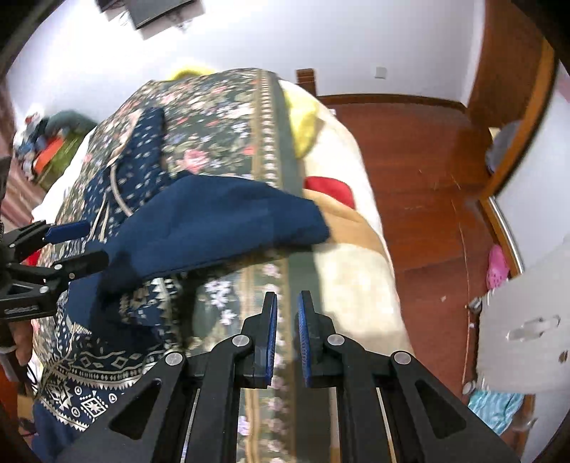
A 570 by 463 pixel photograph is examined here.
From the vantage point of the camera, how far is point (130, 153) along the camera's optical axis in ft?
0.928

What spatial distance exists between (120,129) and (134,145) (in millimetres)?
368

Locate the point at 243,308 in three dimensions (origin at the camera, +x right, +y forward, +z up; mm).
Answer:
(-36, 171, -56)

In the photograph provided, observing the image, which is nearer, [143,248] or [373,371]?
[373,371]

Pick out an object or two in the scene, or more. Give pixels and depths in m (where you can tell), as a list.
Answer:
- floral bedspread (221, 142): 0.316 m
- navy patterned hoodie (107, 342)

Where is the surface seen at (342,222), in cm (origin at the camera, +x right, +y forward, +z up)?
(6.1, 23.8, 2.0)

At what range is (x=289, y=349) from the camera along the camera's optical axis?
0.153m

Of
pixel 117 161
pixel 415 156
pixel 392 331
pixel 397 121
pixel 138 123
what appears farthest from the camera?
pixel 397 121

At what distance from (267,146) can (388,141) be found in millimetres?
1087

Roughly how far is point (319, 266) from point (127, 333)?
20.0 centimetres

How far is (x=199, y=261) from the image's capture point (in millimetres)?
169

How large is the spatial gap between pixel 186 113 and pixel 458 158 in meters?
1.411

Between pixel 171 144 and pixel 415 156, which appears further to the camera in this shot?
pixel 415 156

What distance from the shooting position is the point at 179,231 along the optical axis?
0.188 meters

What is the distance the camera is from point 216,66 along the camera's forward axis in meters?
0.998

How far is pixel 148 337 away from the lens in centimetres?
15.8

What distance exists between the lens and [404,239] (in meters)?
0.800

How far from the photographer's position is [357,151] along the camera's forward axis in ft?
1.396
